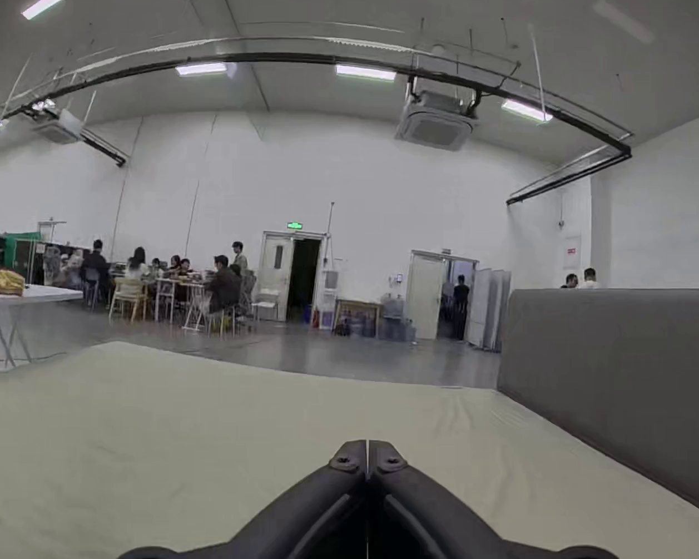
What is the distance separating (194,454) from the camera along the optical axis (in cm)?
57.3

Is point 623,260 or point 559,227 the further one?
point 559,227

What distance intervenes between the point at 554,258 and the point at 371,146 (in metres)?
5.719

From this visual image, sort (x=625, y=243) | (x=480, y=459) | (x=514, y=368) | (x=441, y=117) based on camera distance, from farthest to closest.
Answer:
(x=625, y=243) > (x=441, y=117) > (x=514, y=368) > (x=480, y=459)

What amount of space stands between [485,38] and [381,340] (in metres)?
6.060

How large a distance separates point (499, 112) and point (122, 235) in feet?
32.199

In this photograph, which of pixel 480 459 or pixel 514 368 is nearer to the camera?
pixel 480 459

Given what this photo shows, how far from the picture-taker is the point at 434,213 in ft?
24.368

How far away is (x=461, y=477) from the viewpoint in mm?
596

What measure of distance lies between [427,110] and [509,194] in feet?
16.428

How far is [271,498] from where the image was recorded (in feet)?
1.558

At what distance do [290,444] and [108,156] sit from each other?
10.387 m

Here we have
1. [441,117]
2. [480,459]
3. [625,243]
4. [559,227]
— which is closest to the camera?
[480,459]

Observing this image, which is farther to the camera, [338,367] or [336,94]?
[336,94]

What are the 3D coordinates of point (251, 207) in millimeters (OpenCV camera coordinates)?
(-2359, -1752, 7272)

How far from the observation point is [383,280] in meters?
7.309

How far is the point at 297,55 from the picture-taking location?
336.5 centimetres

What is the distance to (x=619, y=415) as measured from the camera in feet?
2.054

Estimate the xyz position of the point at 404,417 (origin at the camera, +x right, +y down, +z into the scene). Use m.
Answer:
(0.181, 0.457, 0.967)

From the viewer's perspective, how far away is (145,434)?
0.597m

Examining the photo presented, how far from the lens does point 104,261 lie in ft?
15.391

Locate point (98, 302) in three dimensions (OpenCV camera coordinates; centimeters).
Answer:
(-489.7, 34.3, 491.7)

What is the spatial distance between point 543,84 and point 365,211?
15.725 ft
